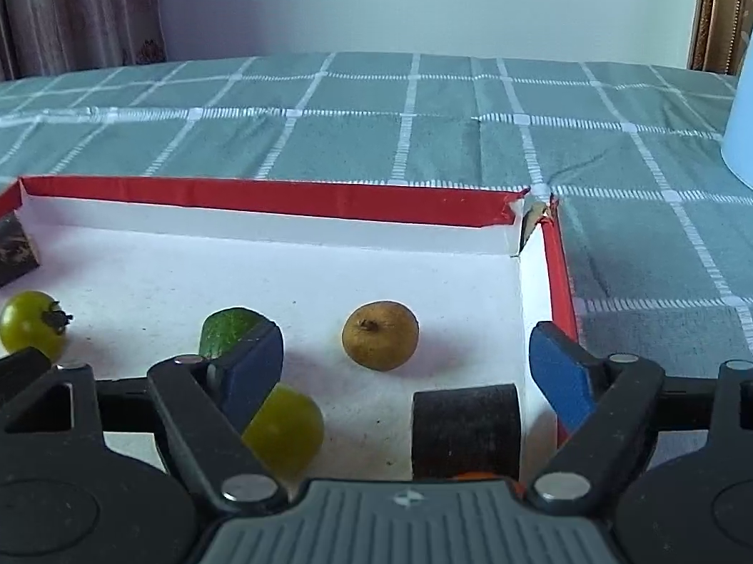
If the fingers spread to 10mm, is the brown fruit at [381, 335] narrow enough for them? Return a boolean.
False
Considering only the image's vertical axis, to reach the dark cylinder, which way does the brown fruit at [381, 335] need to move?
Down.
